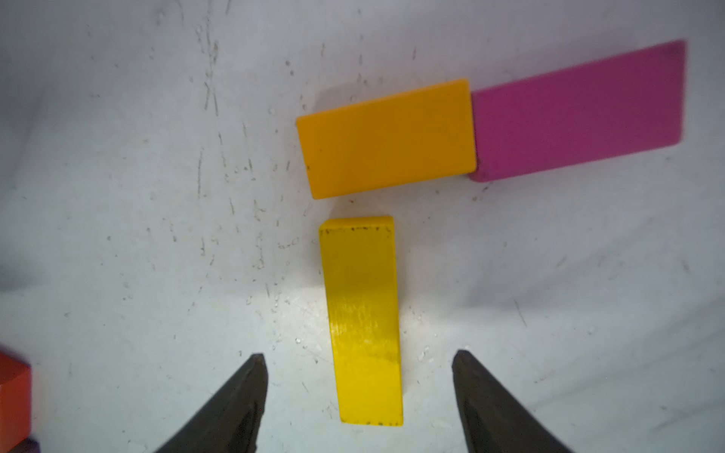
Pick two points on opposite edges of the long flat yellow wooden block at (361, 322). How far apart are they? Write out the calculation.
True size ~ 3.0 cm
Opposite edges: (329, 324), (399, 320)
Size in the image = sqrt((399 - 329)**2 + (324 - 320)**2) = 70 px
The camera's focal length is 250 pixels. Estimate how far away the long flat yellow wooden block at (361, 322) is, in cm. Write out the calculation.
Depth = focal length * true size / size in the image = 250 * 3.0 / 70 = 10.7 cm
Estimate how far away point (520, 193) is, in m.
0.10
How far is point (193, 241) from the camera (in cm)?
12.6
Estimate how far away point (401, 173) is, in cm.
9.2
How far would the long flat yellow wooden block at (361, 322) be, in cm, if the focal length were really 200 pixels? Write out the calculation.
Depth = focal length * true size / size in the image = 200 * 3.0 / 70 = 8.6 cm
